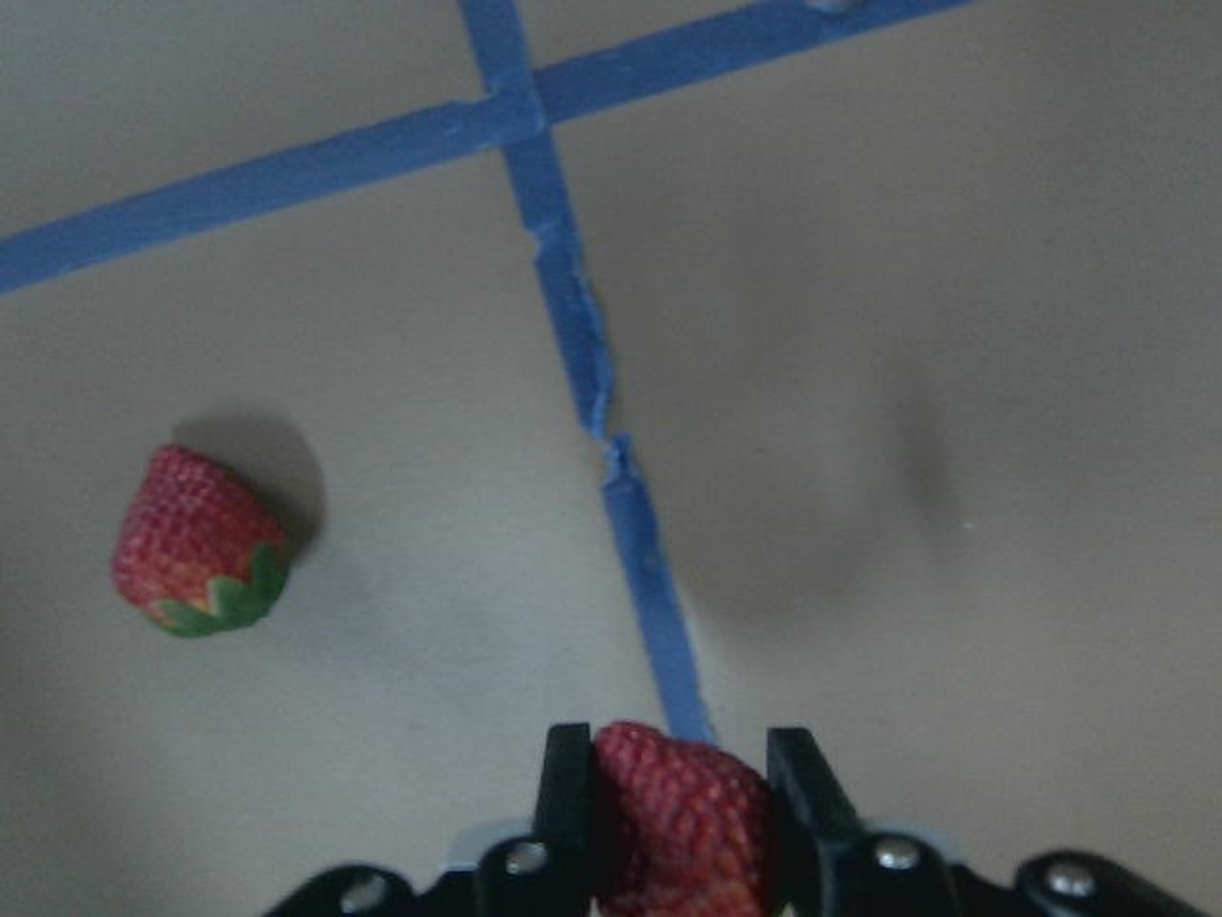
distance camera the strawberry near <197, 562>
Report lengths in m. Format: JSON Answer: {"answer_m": 0.164}
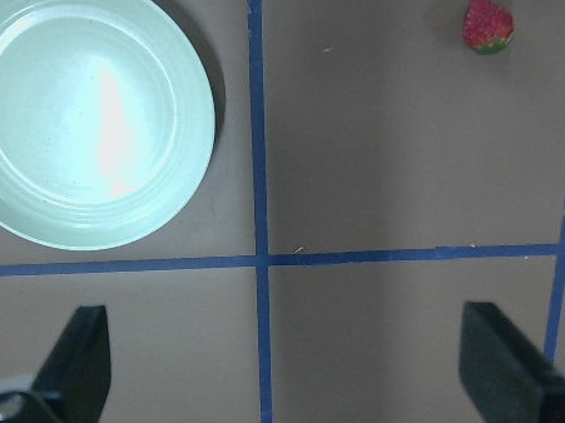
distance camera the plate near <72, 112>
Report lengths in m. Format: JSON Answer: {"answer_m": 0.426}
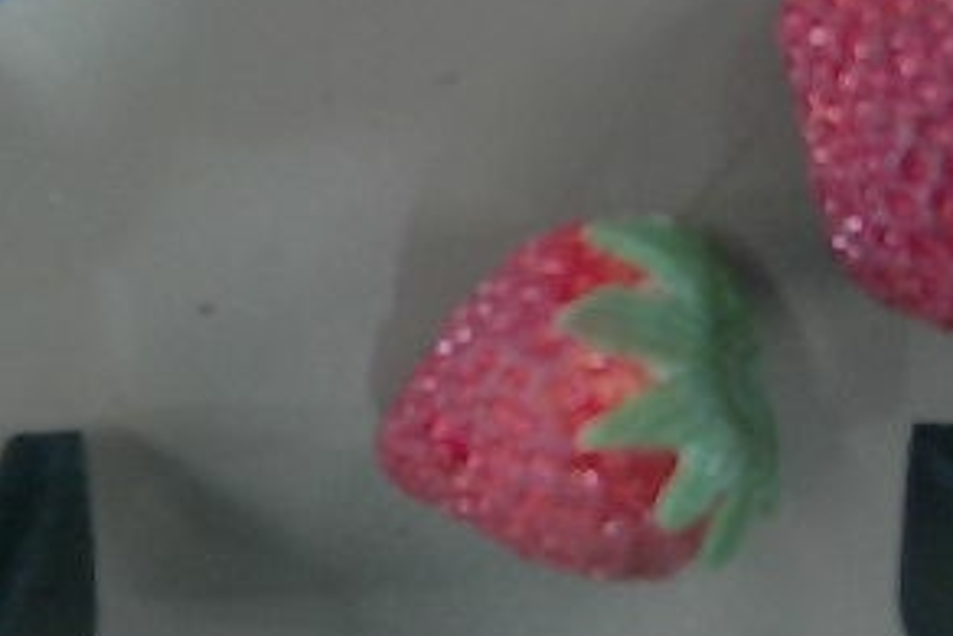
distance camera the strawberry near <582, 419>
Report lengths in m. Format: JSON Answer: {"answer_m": 0.125}
